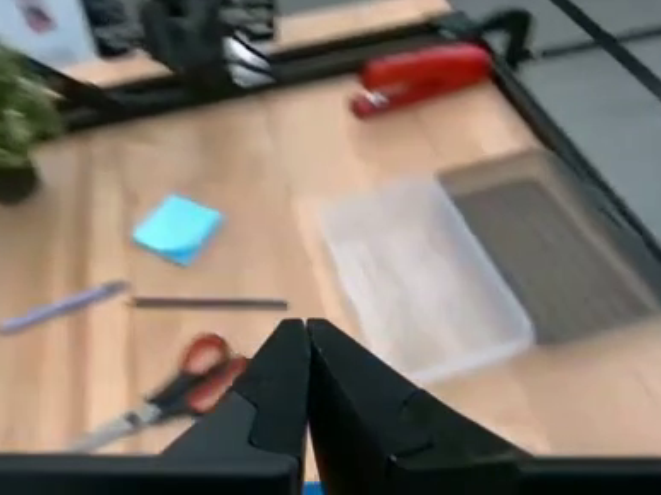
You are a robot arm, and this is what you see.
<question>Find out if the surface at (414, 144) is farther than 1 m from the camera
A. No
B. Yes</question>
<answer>A</answer>
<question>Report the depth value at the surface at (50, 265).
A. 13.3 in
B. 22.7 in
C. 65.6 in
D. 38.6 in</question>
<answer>B</answer>
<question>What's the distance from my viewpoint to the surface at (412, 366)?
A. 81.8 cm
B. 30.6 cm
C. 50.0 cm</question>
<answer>C</answer>
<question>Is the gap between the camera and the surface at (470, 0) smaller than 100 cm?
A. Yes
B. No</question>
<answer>B</answer>
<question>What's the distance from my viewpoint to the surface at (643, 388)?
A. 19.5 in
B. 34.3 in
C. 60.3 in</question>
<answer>A</answer>
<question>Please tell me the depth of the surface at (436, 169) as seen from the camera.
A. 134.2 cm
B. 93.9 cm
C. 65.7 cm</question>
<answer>C</answer>
